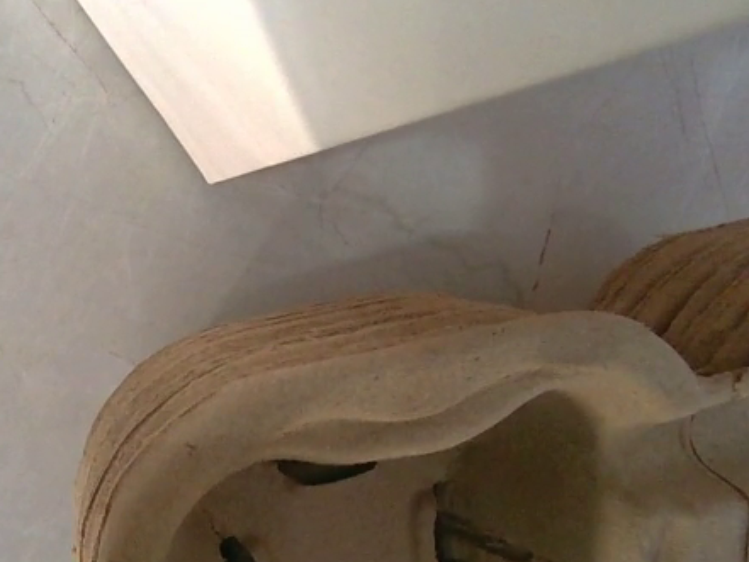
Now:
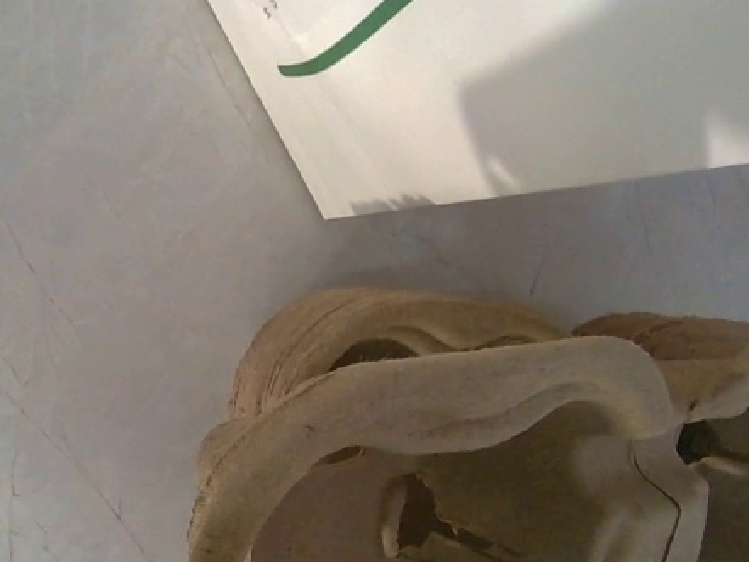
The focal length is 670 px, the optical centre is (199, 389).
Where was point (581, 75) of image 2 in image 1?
out of view
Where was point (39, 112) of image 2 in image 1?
out of view
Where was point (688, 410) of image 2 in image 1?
moved
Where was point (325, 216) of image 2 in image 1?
[209, 178]
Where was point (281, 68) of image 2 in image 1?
out of view
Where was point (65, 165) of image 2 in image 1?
out of view
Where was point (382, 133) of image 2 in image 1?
[205, 22]
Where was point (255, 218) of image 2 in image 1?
[103, 192]
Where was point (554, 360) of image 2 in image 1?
moved
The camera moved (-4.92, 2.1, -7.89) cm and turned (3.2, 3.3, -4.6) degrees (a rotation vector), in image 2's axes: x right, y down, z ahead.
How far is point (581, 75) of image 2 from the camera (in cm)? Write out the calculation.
Match in image 1: out of view, so can't triangulate
Depth by eye ≈ 11.4 cm
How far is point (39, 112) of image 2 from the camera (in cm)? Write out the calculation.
Match in image 1: out of view, so can't triangulate
Depth by eye ≈ 21.7 cm
